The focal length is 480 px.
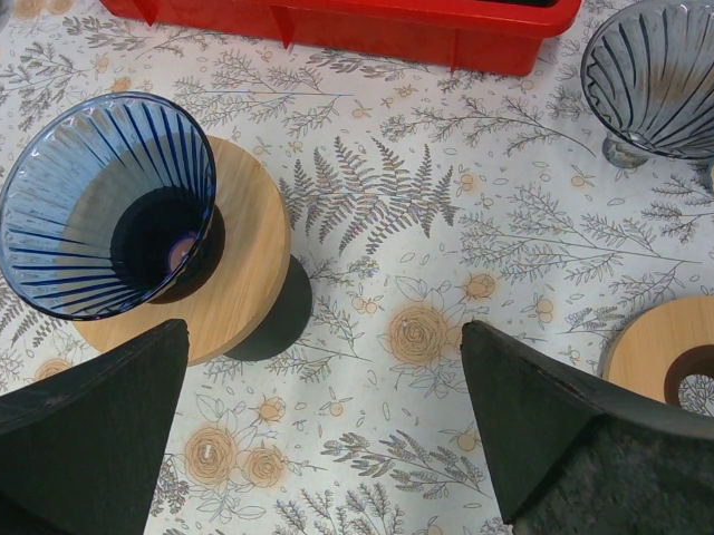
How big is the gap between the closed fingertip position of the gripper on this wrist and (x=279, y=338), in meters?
0.193

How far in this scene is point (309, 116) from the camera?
0.407 meters

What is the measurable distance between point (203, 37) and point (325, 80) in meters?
0.134

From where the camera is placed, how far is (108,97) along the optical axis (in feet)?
0.633

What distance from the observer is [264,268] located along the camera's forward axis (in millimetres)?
219

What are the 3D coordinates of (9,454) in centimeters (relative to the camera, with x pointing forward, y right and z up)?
(6.4, -4.9, -2.6)

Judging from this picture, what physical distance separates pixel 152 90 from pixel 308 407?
0.322 m

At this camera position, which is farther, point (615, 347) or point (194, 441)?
point (194, 441)

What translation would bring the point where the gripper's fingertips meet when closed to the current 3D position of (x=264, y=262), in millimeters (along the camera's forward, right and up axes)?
(71, -32, 22)

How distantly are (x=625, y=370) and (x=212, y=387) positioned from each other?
0.901 ft

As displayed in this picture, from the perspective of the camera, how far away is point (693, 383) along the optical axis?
12.20 inches

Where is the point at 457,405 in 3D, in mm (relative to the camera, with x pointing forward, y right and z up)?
(327, 67, -93)

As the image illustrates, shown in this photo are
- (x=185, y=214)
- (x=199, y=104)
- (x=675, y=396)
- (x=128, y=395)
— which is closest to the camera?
(x=128, y=395)

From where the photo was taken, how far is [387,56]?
1.344ft

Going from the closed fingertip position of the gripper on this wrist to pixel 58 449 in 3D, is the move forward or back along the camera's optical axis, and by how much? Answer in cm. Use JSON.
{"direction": "back", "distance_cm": 7.3}

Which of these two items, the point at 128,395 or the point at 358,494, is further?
the point at 358,494

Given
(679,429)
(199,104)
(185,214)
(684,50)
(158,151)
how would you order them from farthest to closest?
(199,104) → (684,50) → (185,214) → (158,151) → (679,429)

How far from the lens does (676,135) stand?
0.339 m

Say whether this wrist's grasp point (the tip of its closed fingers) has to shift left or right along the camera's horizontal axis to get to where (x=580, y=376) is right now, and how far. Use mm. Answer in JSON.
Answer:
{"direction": "right", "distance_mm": 56}

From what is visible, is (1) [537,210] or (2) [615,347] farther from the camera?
(1) [537,210]

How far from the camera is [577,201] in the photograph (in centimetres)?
35.7

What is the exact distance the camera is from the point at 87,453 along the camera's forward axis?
85mm

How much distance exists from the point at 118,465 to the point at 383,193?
1.002 feet

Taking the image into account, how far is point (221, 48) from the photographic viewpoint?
44.0cm

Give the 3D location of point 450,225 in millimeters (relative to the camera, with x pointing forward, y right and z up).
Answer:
(363, 68, 31)

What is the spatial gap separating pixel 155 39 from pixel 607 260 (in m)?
0.440

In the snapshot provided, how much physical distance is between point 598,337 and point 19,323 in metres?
0.450
